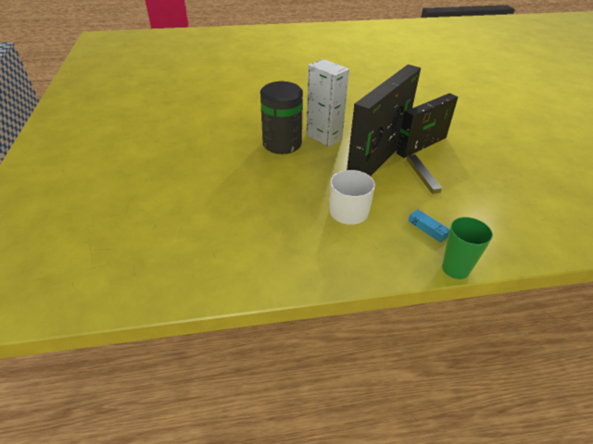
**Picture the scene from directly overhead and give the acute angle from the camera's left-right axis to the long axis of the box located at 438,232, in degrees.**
50 degrees

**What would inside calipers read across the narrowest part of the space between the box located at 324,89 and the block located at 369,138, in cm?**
7.6 cm

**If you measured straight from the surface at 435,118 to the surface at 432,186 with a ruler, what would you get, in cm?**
14.4 cm

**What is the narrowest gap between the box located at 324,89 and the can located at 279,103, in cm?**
2.0 cm

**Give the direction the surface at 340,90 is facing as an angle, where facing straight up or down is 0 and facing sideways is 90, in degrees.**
90 degrees

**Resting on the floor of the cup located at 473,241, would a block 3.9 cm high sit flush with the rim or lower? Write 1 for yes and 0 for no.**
1

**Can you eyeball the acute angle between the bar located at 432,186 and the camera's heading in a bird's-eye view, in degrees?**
14 degrees

